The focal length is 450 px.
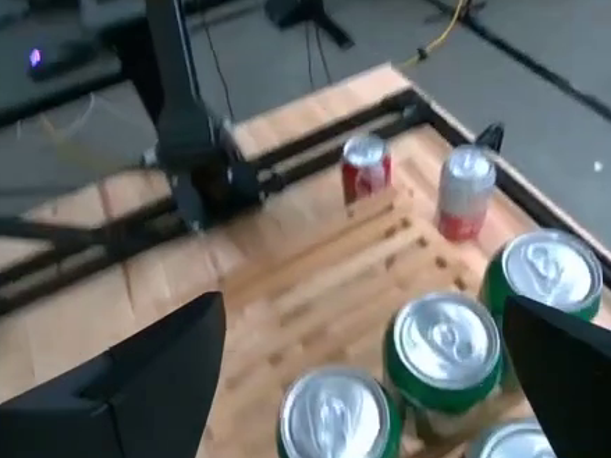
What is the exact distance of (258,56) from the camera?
97.63 inches

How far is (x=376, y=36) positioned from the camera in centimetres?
244.8

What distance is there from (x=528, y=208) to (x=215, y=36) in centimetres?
245.7

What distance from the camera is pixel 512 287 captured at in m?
0.24

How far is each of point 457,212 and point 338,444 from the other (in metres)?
0.41

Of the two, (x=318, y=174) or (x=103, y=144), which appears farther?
(x=103, y=144)

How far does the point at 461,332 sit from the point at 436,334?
1.3 centimetres

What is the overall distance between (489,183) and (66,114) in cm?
240.4

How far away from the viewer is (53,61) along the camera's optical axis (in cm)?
88.0

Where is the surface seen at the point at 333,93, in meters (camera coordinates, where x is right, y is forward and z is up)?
(0.053, 0.830, 0.248)

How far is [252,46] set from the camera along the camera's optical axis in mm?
2546

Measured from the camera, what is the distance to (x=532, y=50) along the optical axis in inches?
87.19

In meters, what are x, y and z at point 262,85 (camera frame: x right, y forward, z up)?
(-0.214, 2.308, 0.726)

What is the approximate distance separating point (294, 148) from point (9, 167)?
6.484 ft

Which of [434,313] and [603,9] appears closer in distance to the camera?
[434,313]

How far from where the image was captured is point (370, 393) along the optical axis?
0.22m

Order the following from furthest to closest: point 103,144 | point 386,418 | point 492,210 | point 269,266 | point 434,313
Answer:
1. point 103,144
2. point 492,210
3. point 269,266
4. point 434,313
5. point 386,418

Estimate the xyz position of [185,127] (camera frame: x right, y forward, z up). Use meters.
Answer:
(-0.147, 0.570, 0.126)

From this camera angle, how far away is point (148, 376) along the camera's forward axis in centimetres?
6.9

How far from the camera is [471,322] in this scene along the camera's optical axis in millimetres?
232

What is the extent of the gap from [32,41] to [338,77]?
1.55 meters

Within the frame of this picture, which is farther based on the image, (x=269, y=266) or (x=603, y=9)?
(x=603, y=9)

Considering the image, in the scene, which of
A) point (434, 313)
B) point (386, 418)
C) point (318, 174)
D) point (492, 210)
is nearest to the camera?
point (386, 418)
